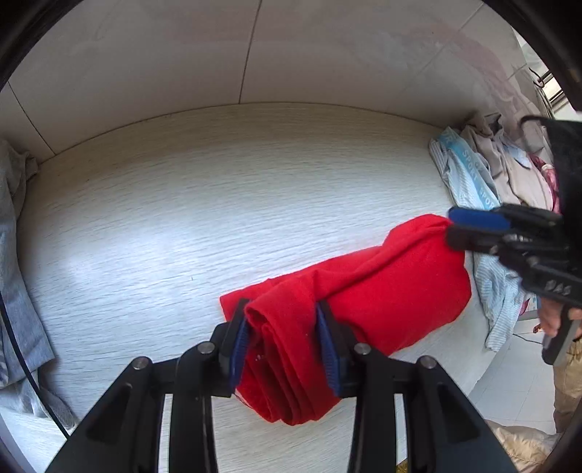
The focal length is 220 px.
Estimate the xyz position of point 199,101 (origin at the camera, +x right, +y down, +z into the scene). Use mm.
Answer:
(-76, -132, 161)

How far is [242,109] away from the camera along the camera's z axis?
0.178m

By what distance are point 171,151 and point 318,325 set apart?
16.2cm

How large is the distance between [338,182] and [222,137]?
10.5 cm

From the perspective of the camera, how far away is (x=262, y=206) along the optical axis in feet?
0.523

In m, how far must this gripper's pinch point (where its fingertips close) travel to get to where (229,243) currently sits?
0.055

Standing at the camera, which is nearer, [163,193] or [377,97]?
[163,193]

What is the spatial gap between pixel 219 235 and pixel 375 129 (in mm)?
213

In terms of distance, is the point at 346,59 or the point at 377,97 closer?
the point at 346,59

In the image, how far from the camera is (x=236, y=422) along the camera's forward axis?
0.385 feet

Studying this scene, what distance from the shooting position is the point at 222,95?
0.540 feet

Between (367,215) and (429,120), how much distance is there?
25.0 centimetres

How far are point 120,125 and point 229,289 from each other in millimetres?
181

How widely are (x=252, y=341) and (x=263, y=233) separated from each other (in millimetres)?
77

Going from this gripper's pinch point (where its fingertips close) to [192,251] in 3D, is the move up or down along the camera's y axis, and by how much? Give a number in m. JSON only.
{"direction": "up", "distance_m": 0.032}

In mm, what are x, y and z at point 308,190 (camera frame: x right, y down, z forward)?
(19, -45, 174)

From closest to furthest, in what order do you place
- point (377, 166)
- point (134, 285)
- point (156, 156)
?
point (134, 285) < point (156, 156) < point (377, 166)

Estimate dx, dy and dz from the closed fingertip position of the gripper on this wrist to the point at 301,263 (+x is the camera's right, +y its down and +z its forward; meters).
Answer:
(0.012, -0.023, 0.027)

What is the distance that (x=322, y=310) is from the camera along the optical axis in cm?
10.5

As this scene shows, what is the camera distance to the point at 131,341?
113 millimetres

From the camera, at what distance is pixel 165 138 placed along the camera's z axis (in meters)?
0.152

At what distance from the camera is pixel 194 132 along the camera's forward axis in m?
0.159

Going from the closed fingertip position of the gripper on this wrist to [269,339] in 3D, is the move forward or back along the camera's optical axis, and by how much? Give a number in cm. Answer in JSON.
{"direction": "back", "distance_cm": 3.2}

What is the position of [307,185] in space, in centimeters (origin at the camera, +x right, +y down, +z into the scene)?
(1.8, -5.0, 17.5)

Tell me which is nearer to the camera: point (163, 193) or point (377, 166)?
point (163, 193)

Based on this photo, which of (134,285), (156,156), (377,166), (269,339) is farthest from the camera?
(377,166)

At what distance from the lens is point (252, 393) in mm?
106
